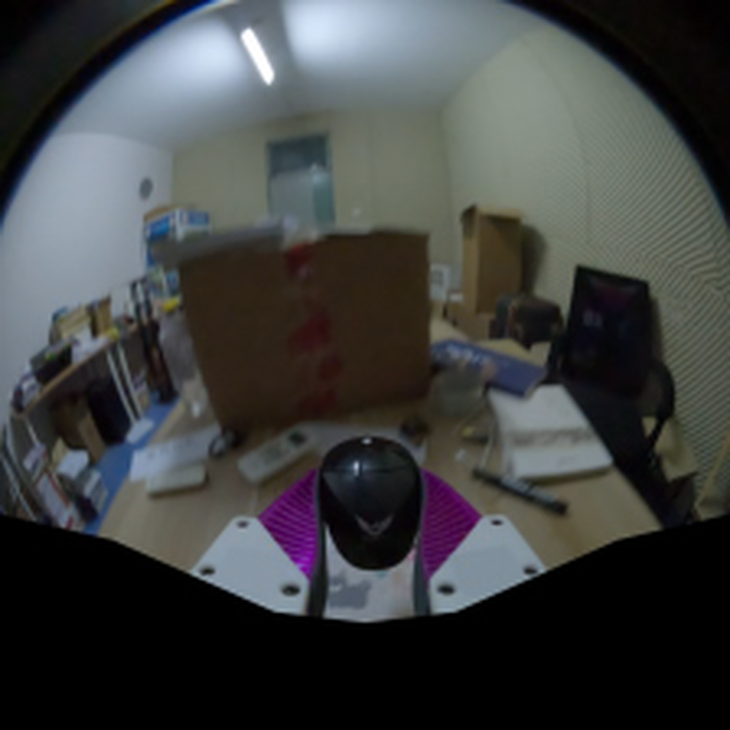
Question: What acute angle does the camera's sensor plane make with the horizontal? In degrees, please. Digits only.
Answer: 65

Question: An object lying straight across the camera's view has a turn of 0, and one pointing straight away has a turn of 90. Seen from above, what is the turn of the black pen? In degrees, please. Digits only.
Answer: 47

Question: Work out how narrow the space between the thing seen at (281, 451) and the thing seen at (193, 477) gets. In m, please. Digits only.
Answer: 0.05

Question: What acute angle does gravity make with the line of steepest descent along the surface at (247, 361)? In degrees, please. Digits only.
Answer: 0

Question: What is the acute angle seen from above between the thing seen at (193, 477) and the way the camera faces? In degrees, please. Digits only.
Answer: 68

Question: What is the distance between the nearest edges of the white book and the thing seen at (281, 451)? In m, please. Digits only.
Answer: 0.28

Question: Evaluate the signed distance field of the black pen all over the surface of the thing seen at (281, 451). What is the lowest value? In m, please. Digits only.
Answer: 0.24

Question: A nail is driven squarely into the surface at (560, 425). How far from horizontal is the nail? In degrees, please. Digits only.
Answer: 88

